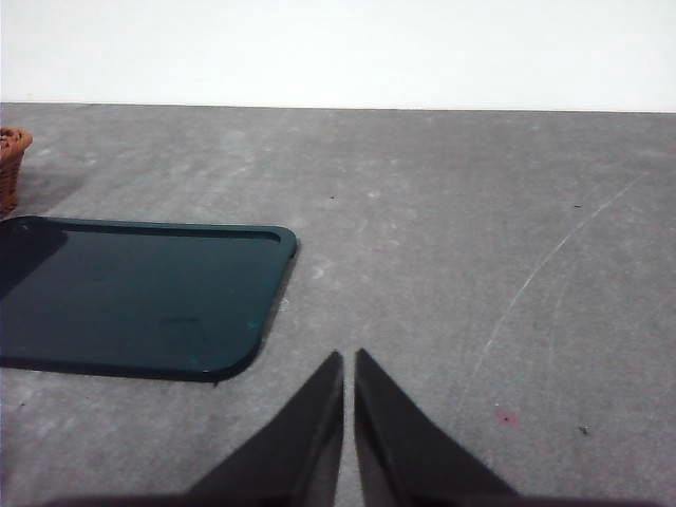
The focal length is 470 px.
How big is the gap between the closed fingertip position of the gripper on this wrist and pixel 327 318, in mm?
192

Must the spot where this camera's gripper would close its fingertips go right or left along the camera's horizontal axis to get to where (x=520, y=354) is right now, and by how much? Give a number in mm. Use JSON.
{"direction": "right", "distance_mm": 102}

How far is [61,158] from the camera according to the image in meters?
0.563

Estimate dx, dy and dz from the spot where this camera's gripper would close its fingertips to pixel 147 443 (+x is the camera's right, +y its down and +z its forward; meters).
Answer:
(-0.100, 0.066, 0.116)

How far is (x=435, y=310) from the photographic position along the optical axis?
319 millimetres

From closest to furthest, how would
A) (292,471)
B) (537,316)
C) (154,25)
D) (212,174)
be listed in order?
(292,471)
(537,316)
(212,174)
(154,25)

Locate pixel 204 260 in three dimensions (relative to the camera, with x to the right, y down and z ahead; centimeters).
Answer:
(-11.0, 0.7, 37.1)

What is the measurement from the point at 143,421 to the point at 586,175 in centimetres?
45.7

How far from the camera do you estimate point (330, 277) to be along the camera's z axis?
1.160 feet

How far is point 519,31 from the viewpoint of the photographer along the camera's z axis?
0.623 m

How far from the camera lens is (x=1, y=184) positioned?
1.406 ft

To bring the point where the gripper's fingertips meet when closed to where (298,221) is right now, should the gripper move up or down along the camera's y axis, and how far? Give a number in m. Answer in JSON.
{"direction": "up", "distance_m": 0.057}

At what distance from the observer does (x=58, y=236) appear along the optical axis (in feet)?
1.331

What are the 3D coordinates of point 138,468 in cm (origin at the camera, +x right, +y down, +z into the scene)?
(-9.9, 10.3, 22.8)

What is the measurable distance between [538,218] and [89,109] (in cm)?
66.6

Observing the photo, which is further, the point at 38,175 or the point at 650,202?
the point at 38,175

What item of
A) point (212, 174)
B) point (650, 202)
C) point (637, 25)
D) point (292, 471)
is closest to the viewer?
point (292, 471)

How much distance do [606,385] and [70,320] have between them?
0.329 metres

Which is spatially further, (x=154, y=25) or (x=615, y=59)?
(x=154, y=25)

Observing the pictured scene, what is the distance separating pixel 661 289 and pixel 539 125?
0.348 m

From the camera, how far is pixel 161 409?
0.256m

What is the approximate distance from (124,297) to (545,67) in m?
0.592

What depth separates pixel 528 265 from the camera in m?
0.359

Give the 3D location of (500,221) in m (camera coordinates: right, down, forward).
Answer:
(0.134, -0.027, 0.416)

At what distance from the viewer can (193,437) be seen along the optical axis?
24.1cm

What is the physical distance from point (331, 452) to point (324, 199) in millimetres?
377

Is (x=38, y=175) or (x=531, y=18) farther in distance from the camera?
(x=531, y=18)
